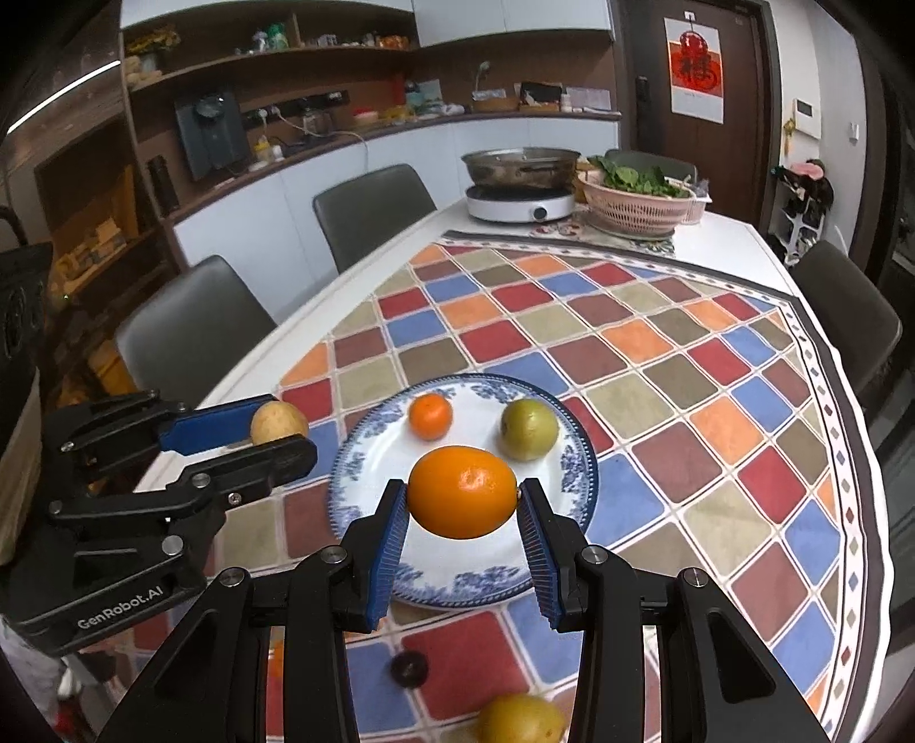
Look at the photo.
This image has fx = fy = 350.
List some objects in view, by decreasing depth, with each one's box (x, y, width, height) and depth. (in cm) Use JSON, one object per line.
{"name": "gray chair", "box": [605, 150, 93, 33], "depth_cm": 85.3}
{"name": "gray chair", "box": [313, 164, 123, 109], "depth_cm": 78.6}
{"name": "white induction cooker", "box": [466, 186, 109, 37], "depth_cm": 63.5}
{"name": "gray chair", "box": [115, 255, 161, 152], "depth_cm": 62.7}
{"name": "green leafy vegetable", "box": [588, 155, 101, 43], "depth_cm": 58.4}
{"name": "metal pan", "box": [462, 147, 118, 42], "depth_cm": 54.5}
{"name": "pink plastic basket", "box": [578, 170, 116, 67], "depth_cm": 52.8}
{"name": "green round fruit", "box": [499, 398, 60, 64], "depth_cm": 25.9}
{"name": "blue and white plate", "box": [328, 374, 270, 234], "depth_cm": 22.3}
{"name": "dark purple round fruit", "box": [389, 650, 39, 39], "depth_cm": 16.4}

